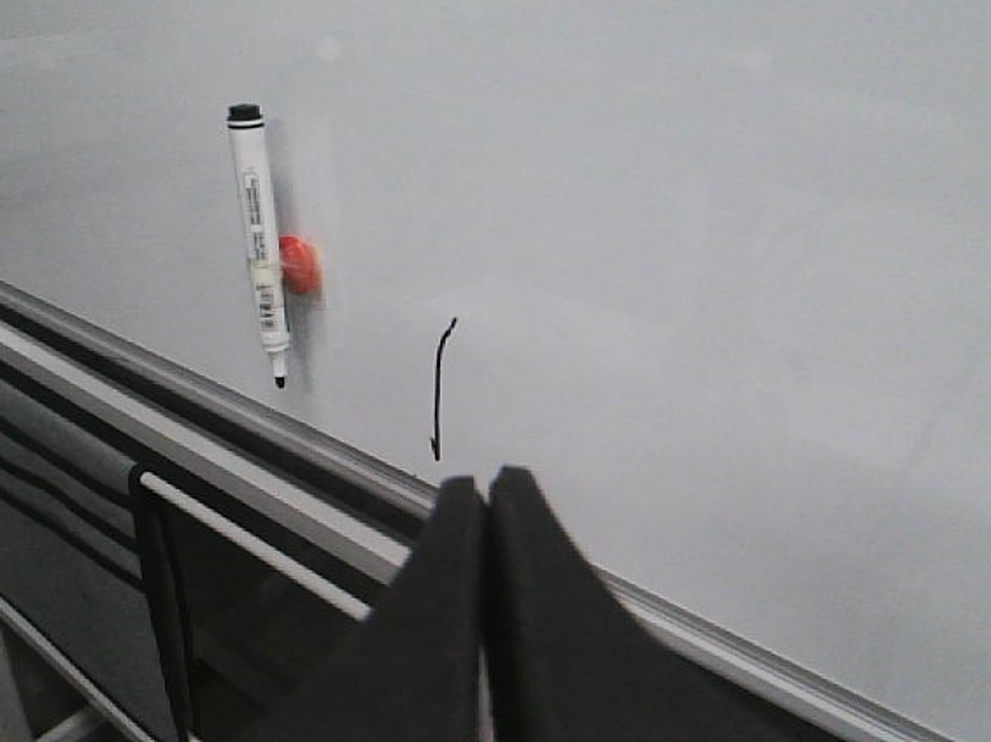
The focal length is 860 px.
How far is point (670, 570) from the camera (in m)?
0.33
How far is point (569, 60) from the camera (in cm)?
28.9
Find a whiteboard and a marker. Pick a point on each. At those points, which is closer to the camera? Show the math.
Whiteboard: pixel (704, 155), depth ~ 27.1 cm
Marker: pixel (244, 118), depth ~ 37.6 cm
Comparison: 27.1 < 37.6
Closer to the camera: whiteboard
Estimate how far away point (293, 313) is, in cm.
43.1
